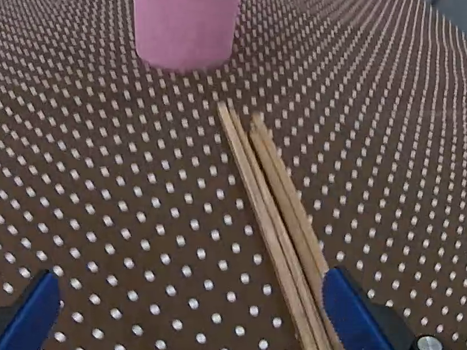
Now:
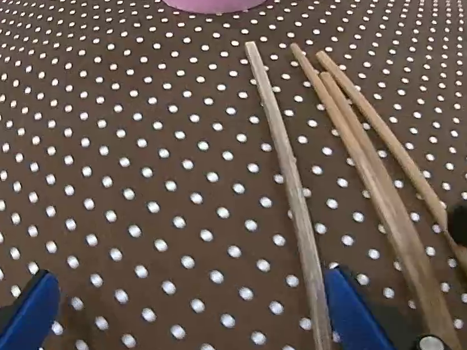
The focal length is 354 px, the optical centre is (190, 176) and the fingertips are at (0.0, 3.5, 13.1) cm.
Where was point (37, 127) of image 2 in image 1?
[26, 153]
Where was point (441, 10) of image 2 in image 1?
[392, 73]
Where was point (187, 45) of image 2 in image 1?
[152, 95]
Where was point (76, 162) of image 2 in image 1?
[57, 183]
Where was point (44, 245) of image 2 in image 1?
[35, 253]
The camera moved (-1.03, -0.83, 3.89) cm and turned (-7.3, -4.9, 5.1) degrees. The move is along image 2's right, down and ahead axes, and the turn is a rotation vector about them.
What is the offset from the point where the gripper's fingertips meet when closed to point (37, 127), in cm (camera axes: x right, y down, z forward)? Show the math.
Same point in image 1: (26, 153)
Lens distortion: too large to triangulate
Depth ≈ 16.3 cm
Right of the camera ≈ -7.6 cm
Down from the camera ≈ -2.4 cm
From the fingertips = (right, down, depth) - fingertips = (-7.6, -2.4, 16.3) - (0.0, 3.5, 13.1) = (-7.6, -5.9, 3.2) cm
Between the fingers? no
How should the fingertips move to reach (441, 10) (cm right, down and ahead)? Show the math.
Same point in image 1: (392, 73)
Lens distortion: too large to triangulate
Depth ≈ 20.4 cm
Right of the camera ≈ 19.9 cm
Down from the camera ≈ -13.1 cm
From the fingertips = (right, down, depth) - fingertips = (19.9, -13.1, 20.4) - (0.0, 3.5, 13.1) = (19.9, -16.6, 7.3) cm
Between the fingers? no
